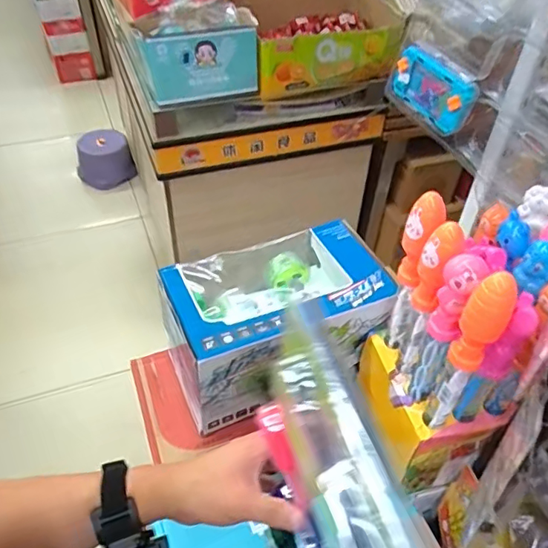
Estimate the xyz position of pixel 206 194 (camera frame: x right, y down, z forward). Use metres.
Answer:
(-0.195, -0.230, 1.530)

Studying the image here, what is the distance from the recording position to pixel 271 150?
5.009ft

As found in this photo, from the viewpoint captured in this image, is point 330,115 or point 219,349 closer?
point 219,349

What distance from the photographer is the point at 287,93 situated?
1.435 meters

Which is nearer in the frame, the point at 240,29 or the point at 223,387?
the point at 223,387

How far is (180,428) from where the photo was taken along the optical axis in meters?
0.744

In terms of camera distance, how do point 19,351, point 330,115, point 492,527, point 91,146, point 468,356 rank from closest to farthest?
point 468,356
point 492,527
point 330,115
point 19,351
point 91,146

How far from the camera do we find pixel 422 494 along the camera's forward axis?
692 millimetres

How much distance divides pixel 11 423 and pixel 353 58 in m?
1.523

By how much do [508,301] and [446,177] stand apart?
151.0 centimetres

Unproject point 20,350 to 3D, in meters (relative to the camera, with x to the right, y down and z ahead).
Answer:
(-0.874, 0.262, 1.816)

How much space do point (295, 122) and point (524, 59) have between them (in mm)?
914

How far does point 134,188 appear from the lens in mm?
2568

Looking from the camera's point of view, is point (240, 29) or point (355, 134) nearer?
point (240, 29)

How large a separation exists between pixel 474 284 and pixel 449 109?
298mm

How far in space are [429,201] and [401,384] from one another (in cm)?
23.2

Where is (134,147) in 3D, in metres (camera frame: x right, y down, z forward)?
(-0.645, -0.584, 2.429)

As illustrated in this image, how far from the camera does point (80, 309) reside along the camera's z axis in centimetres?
186.3

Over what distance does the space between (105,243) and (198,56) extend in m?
0.888

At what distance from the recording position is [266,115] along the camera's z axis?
146.0 cm

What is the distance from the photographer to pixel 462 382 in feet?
1.785

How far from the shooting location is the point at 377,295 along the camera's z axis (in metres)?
0.678

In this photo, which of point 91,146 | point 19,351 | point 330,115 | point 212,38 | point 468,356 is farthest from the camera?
point 91,146
